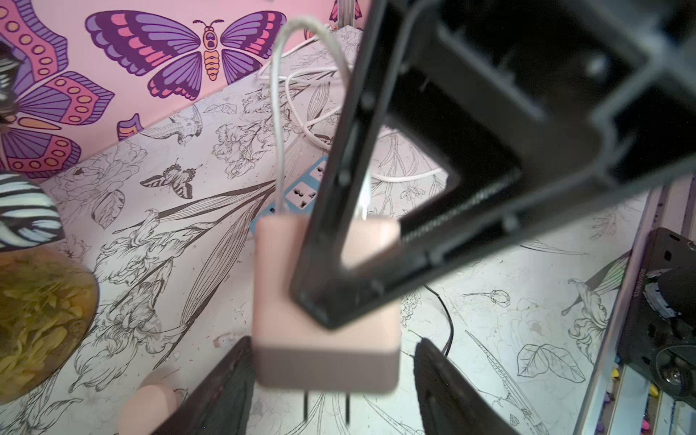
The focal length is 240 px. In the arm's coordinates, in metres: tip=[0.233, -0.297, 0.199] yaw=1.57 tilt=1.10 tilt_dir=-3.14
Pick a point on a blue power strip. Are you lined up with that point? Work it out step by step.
Blue power strip: at (301, 195)
Where the gripper would land if lowered vertically: (336, 351)
Offset right in the image ≈ -0.051 m
Offset up in the image ≈ 0.204 m
Image right, in the arm's axes = (cos(yaw), sin(yaw)) = (cos(1.57), sin(1.57)) = (0.001, 1.000)
Image up, in the arm's axes = (-sin(yaw), cos(yaw)) = (-1.000, 0.001)
Move = offset right × image right + offset up × image up = -0.051 × (0.001, 1.000) + 0.204 × (-1.000, 0.001) = (-0.204, -0.051) m
Target = tip + move = (0.233, -0.297) + (-0.204, -0.051) = (0.029, -0.348) m
Distance to move = √((-0.204)² + (-0.051)²) = 0.210 m
Lined up (within 0.02 m)? 0.210 ≥ 0.02, so no
